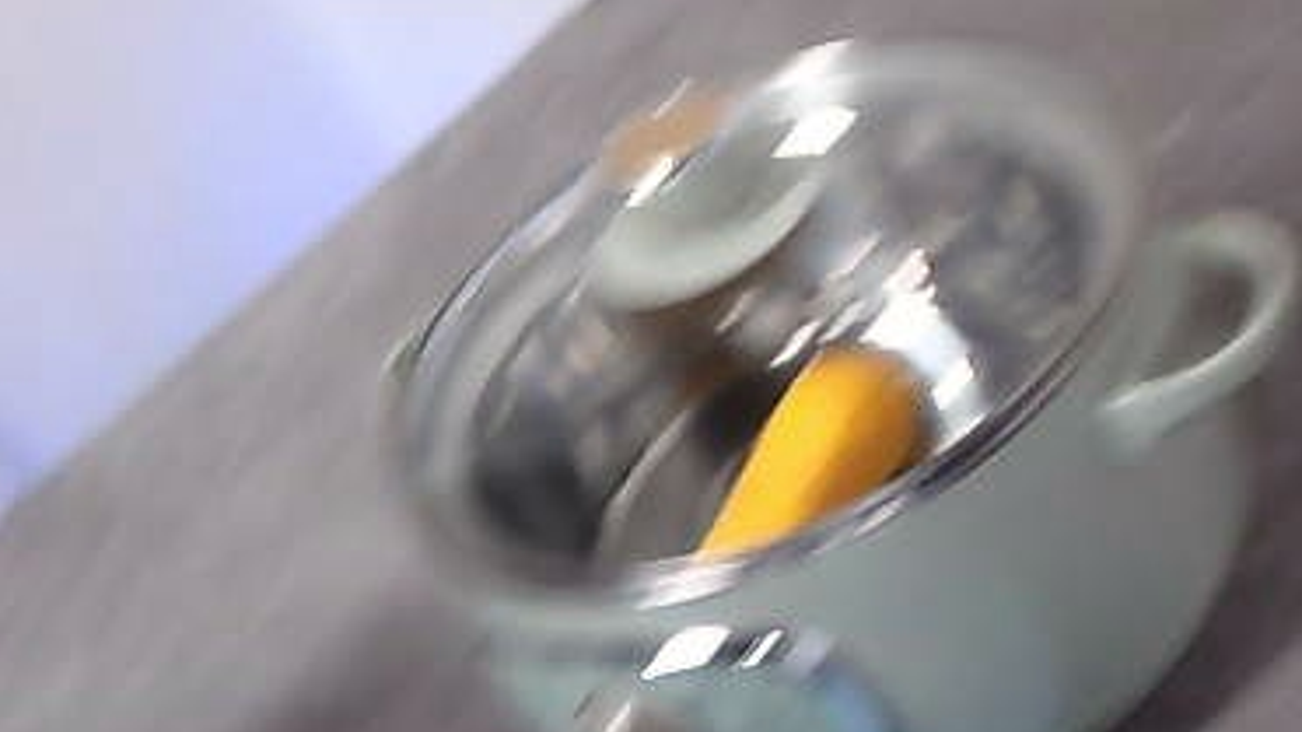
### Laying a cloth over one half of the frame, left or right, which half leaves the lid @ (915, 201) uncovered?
left

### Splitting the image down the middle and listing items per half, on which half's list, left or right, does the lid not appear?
left

